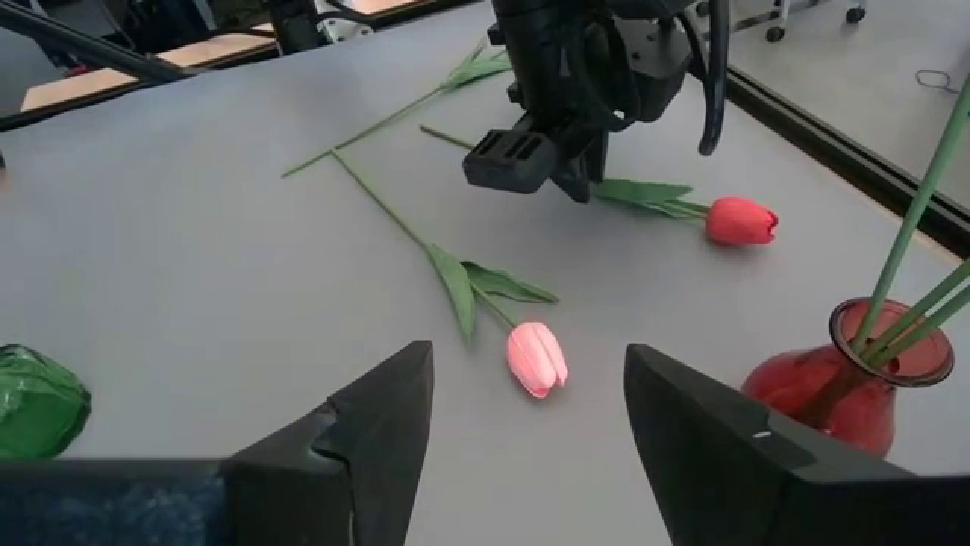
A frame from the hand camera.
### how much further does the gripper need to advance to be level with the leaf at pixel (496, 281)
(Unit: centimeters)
23.7 cm in the pointing direction.

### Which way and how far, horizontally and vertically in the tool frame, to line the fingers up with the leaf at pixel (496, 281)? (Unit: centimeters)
Move the gripper 0.5 cm left and 7.3 cm down.

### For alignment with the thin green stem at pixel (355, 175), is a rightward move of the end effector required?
no

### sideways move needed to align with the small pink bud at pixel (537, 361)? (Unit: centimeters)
Estimate: 1.9 cm right.

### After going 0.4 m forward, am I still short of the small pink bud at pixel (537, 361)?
no

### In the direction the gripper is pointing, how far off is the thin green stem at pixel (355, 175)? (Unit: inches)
Approximately 14.4 in.

